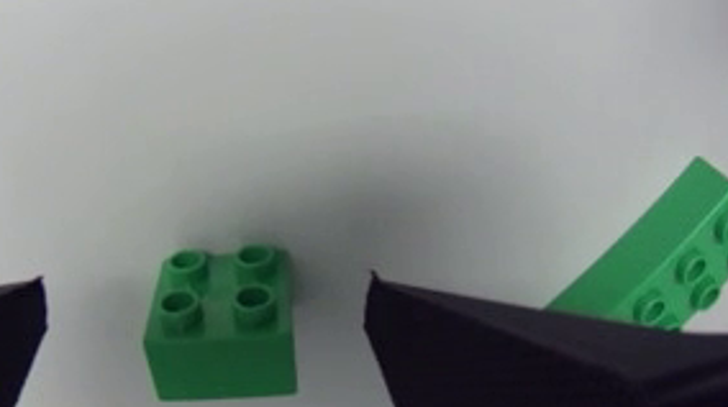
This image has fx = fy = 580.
Q1. please estimate depth for the green brick at x=221, y=321
1) 1.5 inches 2) 2.6 inches 3) 0.8 inches 4) 4.7 inches
A1. 4)

Q2. Looking from the camera, how much further away is the surface at x=598, y=177 than the surface at x=498, y=55?
A2. 0.8 inches

Q3. distance from camera to the surface at x=108, y=95?
1) 4.6 inches 2) 9.1 inches
A3. 1)

Q4. Is the surface at x=257, y=208 less than 2 inches out from the lens?
1) Yes 2) No
A4. 2)

Q5. Kindly provide the distance between the surface at x=108, y=95 and the green brick at x=221, y=321.
1) 6.3 inches 2) 2.2 inches 3) 4.4 inches 4) 3.1 inches
A5. 2)

